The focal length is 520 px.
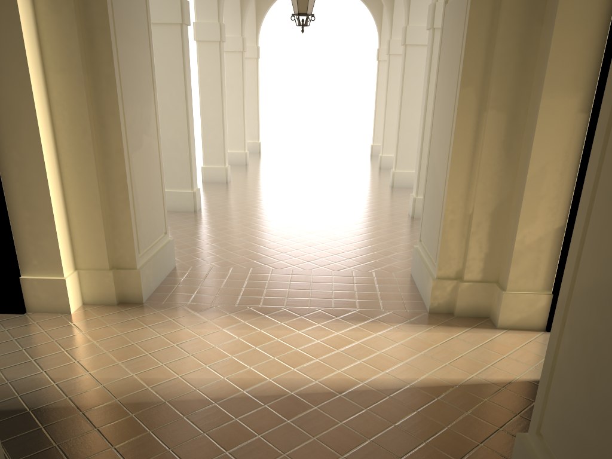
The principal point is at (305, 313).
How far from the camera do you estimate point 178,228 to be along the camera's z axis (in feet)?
32.6

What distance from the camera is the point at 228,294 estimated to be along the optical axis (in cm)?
677

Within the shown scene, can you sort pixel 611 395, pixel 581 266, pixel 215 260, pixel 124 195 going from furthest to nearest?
1. pixel 215 260
2. pixel 124 195
3. pixel 581 266
4. pixel 611 395

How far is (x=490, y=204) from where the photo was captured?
577 centimetres

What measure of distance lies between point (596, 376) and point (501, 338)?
3.24 meters

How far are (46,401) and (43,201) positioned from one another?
2395mm

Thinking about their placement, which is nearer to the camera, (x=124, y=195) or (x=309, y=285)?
(x=124, y=195)

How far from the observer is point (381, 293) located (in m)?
6.92

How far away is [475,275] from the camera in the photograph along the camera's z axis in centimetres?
610

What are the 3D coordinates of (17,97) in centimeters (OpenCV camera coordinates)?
(-290, -216, 525)

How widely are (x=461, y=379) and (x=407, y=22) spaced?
37.6 ft

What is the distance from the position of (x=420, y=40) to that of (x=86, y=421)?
1277 centimetres

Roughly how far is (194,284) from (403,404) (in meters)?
3.73

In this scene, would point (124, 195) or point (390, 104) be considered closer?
point (124, 195)

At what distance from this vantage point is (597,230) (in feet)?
8.54

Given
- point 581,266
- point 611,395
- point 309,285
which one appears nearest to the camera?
point 611,395

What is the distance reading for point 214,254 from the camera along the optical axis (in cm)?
839

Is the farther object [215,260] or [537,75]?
[215,260]

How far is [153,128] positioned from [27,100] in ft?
5.76

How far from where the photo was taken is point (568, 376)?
9.36 feet

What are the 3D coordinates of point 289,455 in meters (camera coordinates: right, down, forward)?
(-0.12, 1.04, 3.82)

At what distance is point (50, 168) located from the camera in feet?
18.4

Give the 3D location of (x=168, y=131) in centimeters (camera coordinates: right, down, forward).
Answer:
(-281, -371, 1067)
